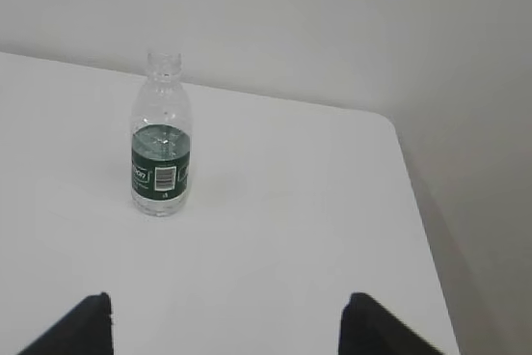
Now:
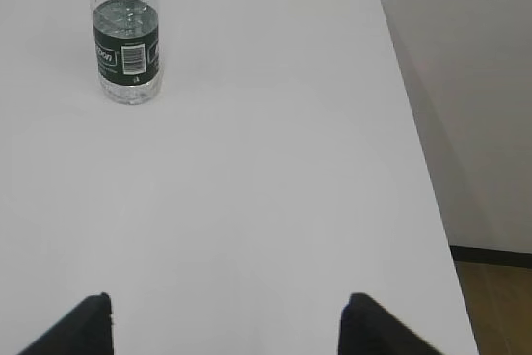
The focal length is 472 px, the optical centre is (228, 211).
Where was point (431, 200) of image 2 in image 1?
[447, 328]
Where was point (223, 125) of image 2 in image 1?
[243, 241]
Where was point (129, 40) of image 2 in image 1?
[162, 162]
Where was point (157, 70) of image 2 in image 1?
[185, 188]
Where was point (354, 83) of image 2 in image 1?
[368, 206]
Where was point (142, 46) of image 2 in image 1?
[173, 168]
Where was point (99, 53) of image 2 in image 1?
[134, 171]
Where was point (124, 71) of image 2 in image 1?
[155, 188]
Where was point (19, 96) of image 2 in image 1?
[55, 204]
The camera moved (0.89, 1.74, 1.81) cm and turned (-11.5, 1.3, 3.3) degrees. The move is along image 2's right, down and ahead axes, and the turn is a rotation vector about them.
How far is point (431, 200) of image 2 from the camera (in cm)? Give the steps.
In image 1: (447, 328)
Lens distortion: small
Without the rotation = (447, 328) rotated by (11.5, -1.3, -3.3) degrees = (432, 218)
Disparity in y = 218 - 200 = 18 px
Pixels from centre = 218 - 211 = 7 px
Depth = (focal length × move down - pixels from centre × move ahead) / disparity = (472 × 1.74 - 7 × 1.81) / 18 = (821.28 - 12.67) / 18 = 808.61 / 18 = 44.9 cm
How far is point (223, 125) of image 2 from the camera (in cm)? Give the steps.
In image 1: (243, 241)
Lens distortion: small
Without the rotation = (243, 241) rotated by (11.5, -1.3, -3.3) degrees = (231, 145)
Disparity in y = 145 - 125 = 20 px
Pixels from centre = 145 - 211 = -66 px
Depth = (focal length × move down - pixels from centre × move ahead) / disparity = (472 × 1.74 - (-66) × 1.81) / 20 = (821.28 - (-119.46)) / 20 = 940.74 / 20 = 47.0 cm
